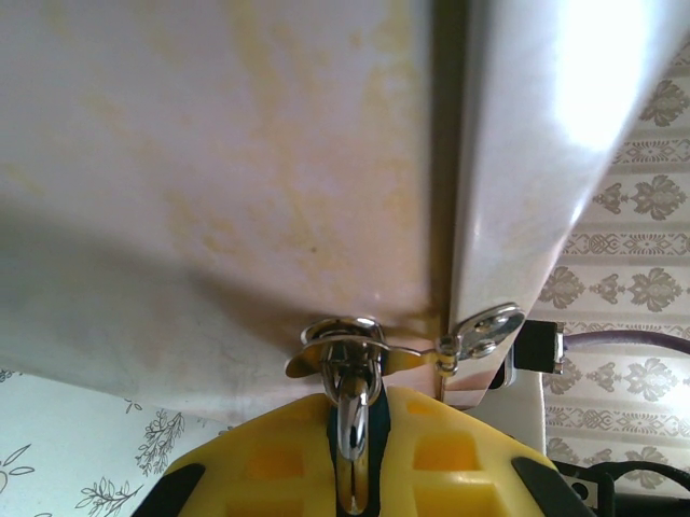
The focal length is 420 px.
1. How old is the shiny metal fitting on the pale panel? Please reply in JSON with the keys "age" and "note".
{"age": null, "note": "The photo can't show how old the metal fitting is."}
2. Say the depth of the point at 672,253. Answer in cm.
Approx. 63.0 centimetres.
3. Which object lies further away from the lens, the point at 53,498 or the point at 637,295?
The point at 637,295.
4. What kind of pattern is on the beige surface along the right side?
It has ornate floral motifs arranged in rows, separated by decorative bands.
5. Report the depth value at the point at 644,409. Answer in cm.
Approx. 65.2 centimetres.
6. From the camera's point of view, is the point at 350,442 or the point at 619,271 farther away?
The point at 619,271.
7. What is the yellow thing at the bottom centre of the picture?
It looks like the yellow and black fingers of the gripper.
